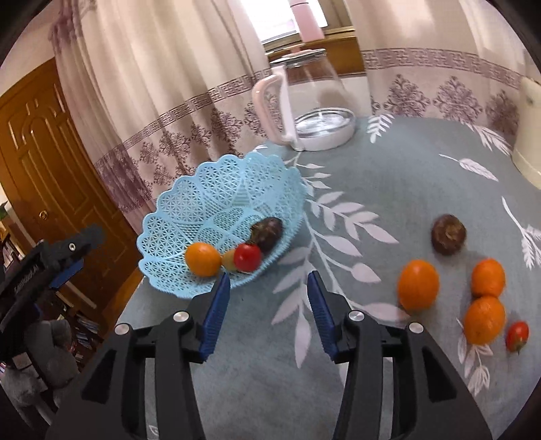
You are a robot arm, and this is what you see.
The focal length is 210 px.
In this image, which is closer: the red tomato located at (248, 257) or the spot at (147, 140)?

red tomato located at (248, 257)

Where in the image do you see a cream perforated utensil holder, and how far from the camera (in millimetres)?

not in the image

Between the small yellowish fruit located at (228, 260) and the spot at (112, 95), which is nearer the lens?

small yellowish fruit located at (228, 260)

Give the 3D distance separating the spot at (368, 165) and the spot at (108, 216). In millimetres, please. Just the number.

1808

Give me the range from the camera to the blue basket located at (189, 206). In millimetres, please. Just the number.

304

Find a dark brown fruit and give the pixel.

(267, 229)

Could you estimate how far the spot at (395, 220) is from the camera, in millimetres? Just the number.

201

